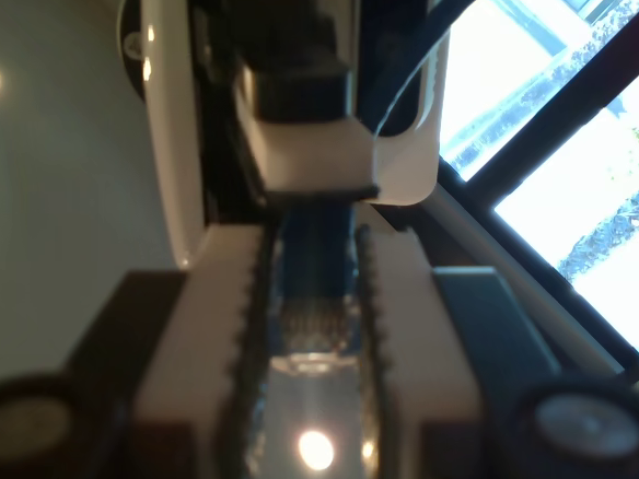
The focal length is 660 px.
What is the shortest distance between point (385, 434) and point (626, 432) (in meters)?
0.025

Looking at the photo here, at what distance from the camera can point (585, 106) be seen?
225.2 centimetres

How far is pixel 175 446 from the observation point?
0.232 feet

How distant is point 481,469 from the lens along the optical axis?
69mm

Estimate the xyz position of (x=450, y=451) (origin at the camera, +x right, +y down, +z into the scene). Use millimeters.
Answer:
(14, 22, 70)

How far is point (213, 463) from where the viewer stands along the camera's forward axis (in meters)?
0.069

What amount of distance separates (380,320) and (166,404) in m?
0.031

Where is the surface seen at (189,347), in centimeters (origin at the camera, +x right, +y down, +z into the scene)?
(-1.6, 1.4, 8.4)

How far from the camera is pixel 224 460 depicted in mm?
71

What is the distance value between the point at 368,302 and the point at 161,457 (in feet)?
0.127

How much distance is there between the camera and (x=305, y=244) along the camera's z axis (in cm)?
11.8

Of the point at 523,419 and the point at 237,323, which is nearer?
the point at 523,419

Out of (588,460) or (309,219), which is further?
(309,219)

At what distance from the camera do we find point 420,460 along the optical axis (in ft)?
0.225

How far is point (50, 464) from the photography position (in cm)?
6.7

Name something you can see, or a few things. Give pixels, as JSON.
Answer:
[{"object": "cable", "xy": [309, 268]}]

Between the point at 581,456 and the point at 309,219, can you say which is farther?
the point at 309,219
